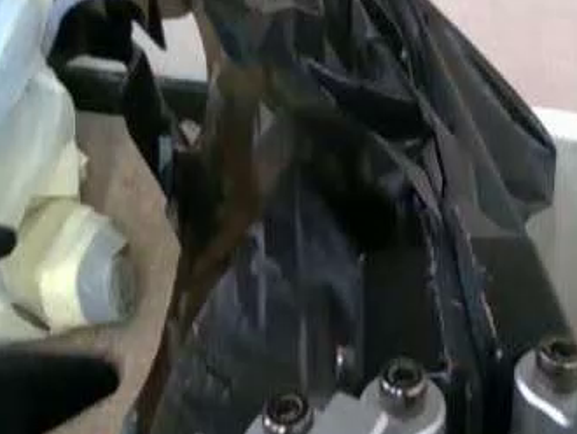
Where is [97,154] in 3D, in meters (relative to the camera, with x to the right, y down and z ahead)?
(-0.226, -0.056, 0.721)

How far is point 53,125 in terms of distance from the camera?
0.635 m

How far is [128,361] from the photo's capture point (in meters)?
0.575

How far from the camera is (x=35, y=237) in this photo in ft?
1.947

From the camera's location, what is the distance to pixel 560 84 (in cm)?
47.8

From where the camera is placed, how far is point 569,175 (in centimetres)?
25.7

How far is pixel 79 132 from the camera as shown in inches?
29.43

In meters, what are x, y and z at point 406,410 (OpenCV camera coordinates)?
(0.018, 0.022, 0.085)

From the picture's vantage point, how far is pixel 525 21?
45.6 cm

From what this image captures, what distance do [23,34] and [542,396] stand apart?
25.97 inches

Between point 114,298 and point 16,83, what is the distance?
198 millimetres

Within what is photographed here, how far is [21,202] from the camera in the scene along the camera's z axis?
595mm

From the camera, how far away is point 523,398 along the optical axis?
0.084 m

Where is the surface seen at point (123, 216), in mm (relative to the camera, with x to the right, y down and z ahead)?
(-180, -1, 663)
